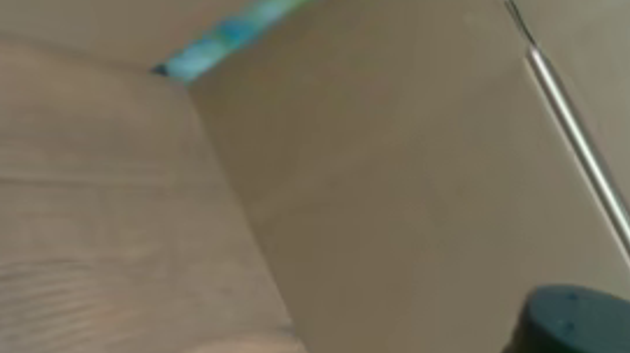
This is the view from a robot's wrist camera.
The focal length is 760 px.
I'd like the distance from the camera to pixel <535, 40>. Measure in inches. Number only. 34.7
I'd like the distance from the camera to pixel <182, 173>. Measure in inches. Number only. 38.9
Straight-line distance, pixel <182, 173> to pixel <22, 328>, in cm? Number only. 36.5
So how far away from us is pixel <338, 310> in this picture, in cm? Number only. 99.4
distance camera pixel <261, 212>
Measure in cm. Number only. 105.0
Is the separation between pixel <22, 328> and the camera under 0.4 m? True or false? False.
